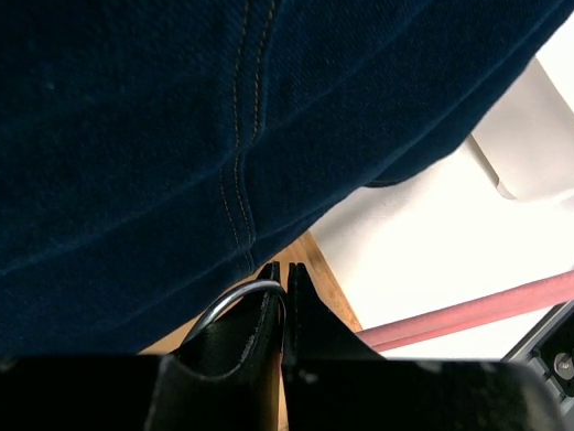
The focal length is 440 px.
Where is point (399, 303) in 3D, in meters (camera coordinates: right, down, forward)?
(0.125, 0.098, 0.476)

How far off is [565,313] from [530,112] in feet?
0.84

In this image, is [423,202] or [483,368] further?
[423,202]

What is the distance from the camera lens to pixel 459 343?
0.48 metres

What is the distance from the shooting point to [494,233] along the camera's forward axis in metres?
0.53

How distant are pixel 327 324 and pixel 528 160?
46.3cm

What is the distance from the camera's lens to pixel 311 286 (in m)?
0.12

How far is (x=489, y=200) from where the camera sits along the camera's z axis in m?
0.54

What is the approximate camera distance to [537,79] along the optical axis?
403mm

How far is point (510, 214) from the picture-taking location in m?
0.54

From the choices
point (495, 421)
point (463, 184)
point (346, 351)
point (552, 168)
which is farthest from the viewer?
point (463, 184)

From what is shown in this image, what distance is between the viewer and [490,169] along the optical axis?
54.8cm

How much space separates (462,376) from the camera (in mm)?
32

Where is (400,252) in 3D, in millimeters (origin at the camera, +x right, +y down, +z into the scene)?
(130, 43, 491)

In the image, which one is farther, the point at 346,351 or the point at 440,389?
the point at 346,351

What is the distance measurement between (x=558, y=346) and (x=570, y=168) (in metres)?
0.22

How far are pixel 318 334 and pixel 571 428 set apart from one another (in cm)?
54.7

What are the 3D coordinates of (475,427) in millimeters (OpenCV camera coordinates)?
(13, 15, 30)

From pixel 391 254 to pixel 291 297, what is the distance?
1.305 ft

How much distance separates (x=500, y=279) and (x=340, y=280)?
0.20 m

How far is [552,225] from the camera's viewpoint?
549 millimetres

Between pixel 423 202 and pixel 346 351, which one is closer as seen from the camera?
pixel 346 351

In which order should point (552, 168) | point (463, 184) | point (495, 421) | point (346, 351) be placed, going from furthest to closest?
1. point (463, 184)
2. point (552, 168)
3. point (346, 351)
4. point (495, 421)
